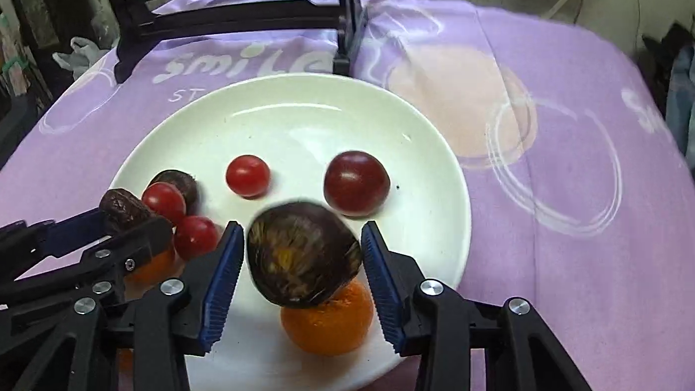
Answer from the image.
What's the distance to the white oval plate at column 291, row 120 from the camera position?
261 millimetres
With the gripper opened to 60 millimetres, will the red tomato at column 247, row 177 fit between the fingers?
yes
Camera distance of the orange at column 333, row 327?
122 millimetres
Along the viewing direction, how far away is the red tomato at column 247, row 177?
206 millimetres
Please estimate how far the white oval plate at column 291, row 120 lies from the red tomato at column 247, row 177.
76 millimetres
